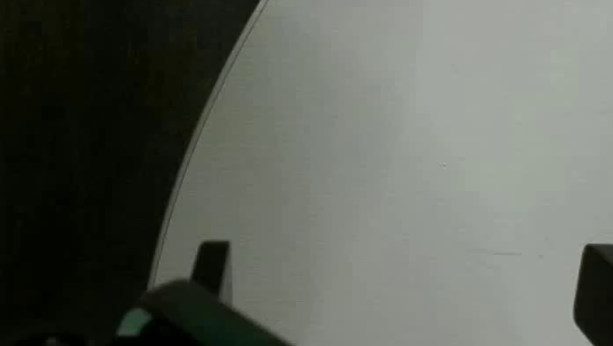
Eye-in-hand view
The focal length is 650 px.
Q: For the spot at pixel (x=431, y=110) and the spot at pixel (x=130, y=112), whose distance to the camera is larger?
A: The spot at pixel (x=130, y=112) is more distant.
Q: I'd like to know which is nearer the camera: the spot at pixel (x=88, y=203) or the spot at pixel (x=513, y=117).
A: That's the spot at pixel (x=513, y=117).
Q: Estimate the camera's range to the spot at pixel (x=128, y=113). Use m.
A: Roughly 1.087 m from the viewpoint.
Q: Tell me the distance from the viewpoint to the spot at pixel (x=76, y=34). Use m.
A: That's 1.046 m.
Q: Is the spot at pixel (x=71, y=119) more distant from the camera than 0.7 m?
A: Yes.
